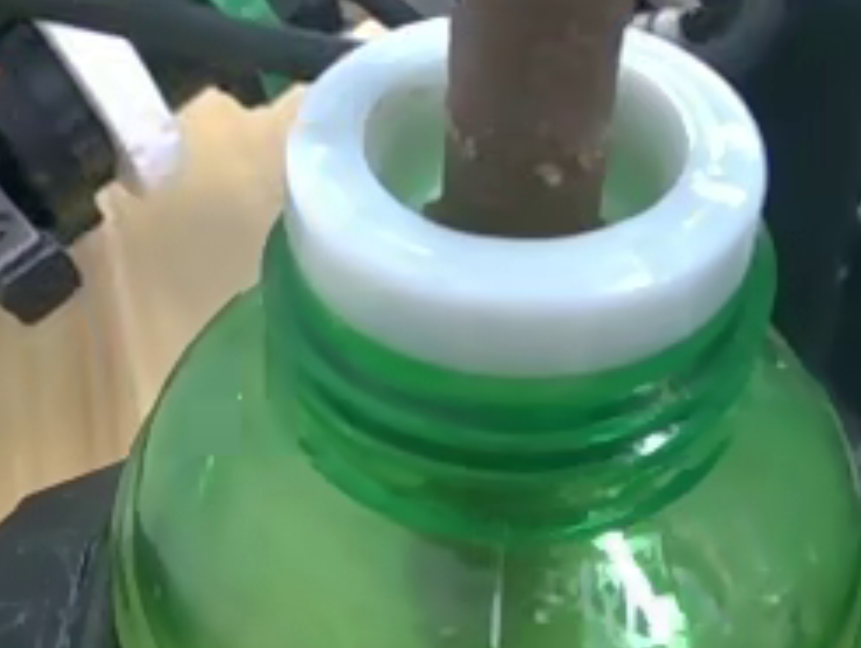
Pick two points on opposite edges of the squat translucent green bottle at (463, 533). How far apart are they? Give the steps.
Real size ≈ 4.0 cm
Endpoints: (121, 631), (834, 427)
Size in the image = √((834 − 121)² + (631 − 427)²) = 742 px
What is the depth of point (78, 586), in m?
0.07
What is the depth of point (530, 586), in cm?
6.3
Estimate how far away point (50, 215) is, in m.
0.22
